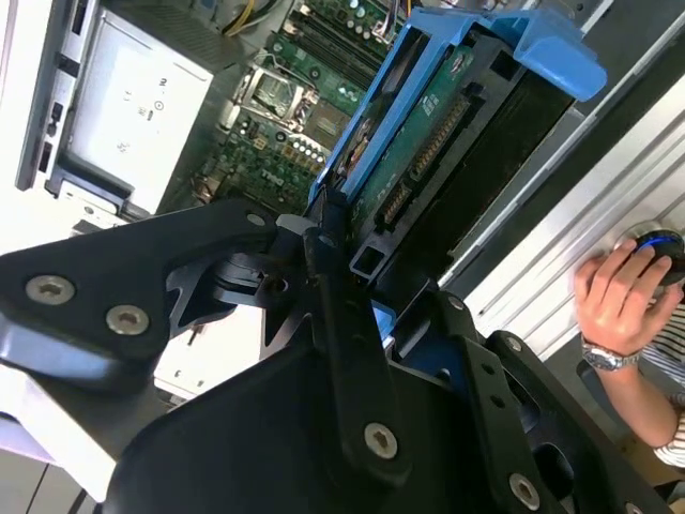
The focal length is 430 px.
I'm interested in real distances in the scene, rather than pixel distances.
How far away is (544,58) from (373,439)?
0.086 meters

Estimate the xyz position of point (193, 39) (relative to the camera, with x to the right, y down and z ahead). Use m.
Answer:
(-0.115, -0.167, 0.328)

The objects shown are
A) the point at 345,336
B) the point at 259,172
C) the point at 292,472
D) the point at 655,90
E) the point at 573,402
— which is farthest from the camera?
the point at 259,172

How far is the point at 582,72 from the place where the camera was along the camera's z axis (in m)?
0.093

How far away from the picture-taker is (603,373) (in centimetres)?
60.7

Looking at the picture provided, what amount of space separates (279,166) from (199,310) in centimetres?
38.3

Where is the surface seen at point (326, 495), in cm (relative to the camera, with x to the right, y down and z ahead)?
(-0.2, 3.6, 6.2)

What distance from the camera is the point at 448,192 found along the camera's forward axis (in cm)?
11.3

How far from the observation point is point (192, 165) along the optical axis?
1.299ft

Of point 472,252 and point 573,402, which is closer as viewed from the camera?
point 573,402

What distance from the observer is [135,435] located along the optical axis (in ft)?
0.211

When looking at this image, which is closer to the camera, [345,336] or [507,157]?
[345,336]

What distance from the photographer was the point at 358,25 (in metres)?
0.390

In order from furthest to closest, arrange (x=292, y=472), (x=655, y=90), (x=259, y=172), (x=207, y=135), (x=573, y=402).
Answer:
(x=259, y=172)
(x=207, y=135)
(x=655, y=90)
(x=573, y=402)
(x=292, y=472)

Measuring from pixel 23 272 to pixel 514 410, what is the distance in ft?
0.312

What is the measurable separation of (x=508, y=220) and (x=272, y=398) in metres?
0.293

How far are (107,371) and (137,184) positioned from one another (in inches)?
12.22

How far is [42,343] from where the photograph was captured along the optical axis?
6.3 cm

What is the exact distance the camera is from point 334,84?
1.393 ft

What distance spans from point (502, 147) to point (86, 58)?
299 mm

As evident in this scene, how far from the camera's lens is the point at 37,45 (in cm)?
27.3

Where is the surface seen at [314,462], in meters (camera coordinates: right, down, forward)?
(-0.004, 0.032, 0.066)

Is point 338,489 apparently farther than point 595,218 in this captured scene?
No
